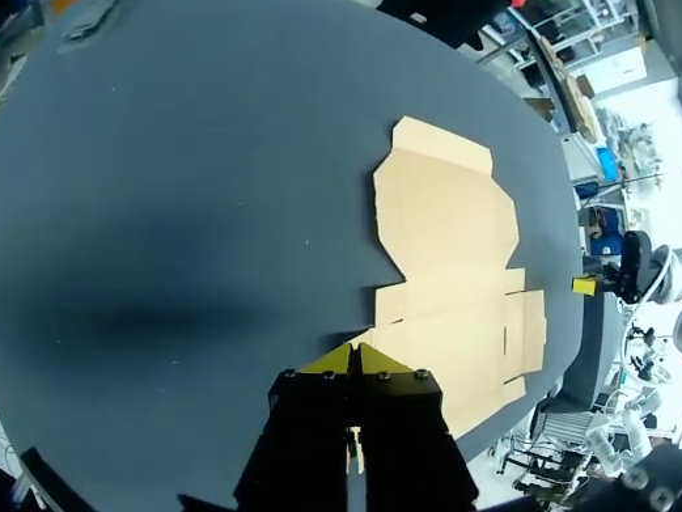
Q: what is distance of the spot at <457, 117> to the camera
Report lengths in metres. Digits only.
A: 0.339
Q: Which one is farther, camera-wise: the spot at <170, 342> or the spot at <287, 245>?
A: spot at <287, 245>
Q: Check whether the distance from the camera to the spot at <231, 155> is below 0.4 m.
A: yes
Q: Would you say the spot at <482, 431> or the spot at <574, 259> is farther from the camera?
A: spot at <574, 259>
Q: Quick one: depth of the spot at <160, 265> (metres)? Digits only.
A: 0.173
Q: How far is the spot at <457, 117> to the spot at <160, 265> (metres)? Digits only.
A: 0.403
